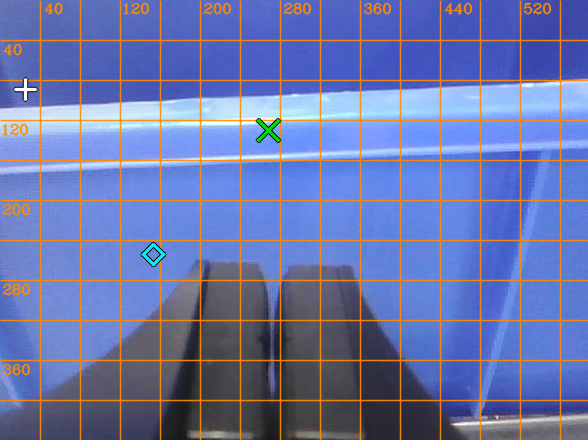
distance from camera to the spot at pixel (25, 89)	0.501 meters
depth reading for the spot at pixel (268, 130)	0.179 meters
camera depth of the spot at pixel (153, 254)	0.223 meters
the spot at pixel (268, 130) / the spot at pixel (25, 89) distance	0.400 meters
